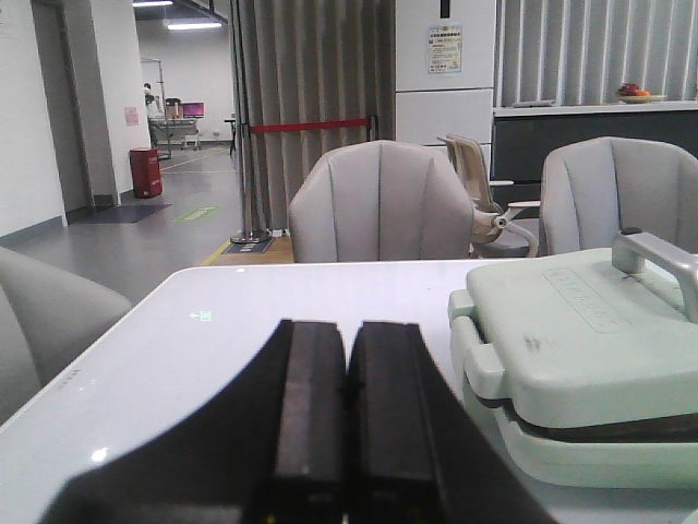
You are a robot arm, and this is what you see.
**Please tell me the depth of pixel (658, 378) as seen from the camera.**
33.5 centimetres

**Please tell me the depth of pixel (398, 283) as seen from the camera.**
84.9 centimetres

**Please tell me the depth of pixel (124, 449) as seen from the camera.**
45.5 centimetres

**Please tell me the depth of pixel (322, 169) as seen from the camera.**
149.1 centimetres

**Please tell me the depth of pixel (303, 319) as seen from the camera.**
72.7 centimetres

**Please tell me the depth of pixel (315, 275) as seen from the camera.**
90.0 centimetres

